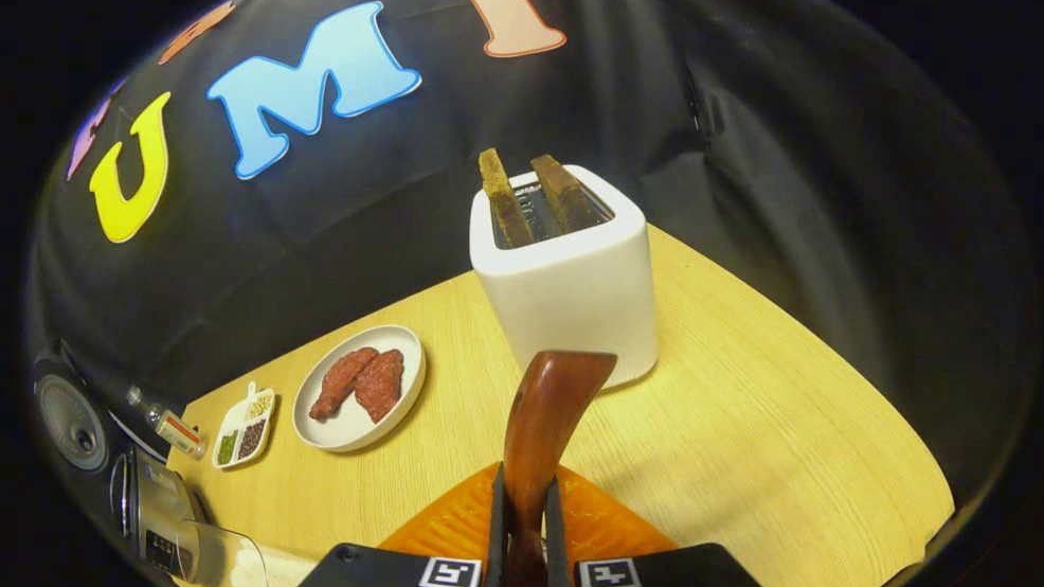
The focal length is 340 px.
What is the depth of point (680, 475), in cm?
20.7
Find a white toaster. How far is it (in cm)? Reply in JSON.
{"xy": [568, 276], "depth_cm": 19.7}
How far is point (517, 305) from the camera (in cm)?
21.2
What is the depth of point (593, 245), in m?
0.19
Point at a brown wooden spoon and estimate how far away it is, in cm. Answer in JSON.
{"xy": [542, 420], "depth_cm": 10.4}
